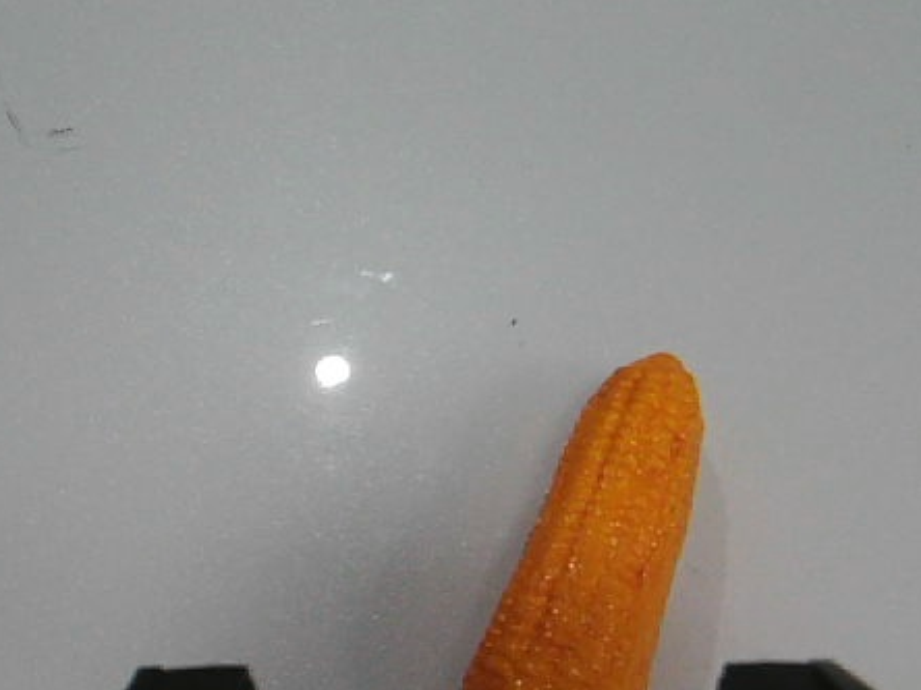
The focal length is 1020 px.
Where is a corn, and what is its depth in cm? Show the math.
Location: (554, 688)
Opposite edges: (526, 546), (665, 607)
Apparent span = sqrt((665 - 526)^2 + (607 - 546)^2) = 152 px
True span: about 4.1 cm
Distance from the camera = focal length * true span / apparent span = 1020 * 4.1 / 152 = 27.5 cm
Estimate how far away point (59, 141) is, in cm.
40.2
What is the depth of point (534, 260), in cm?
36.5
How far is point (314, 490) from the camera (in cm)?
33.3
